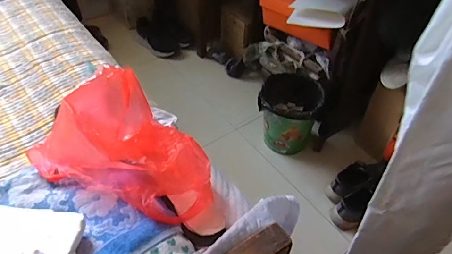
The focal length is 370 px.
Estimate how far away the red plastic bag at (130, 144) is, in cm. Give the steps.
Edge pixels: (67, 94), (182, 222)
Actual size ~ 28.1 cm
Apparent size = sqrt((182 - 67)**2 + (222 - 94)**2) = 172 px
Distance from the camera = focal length * actual size / apparent size = 370 * 28.1 / 172 = 60.4 cm
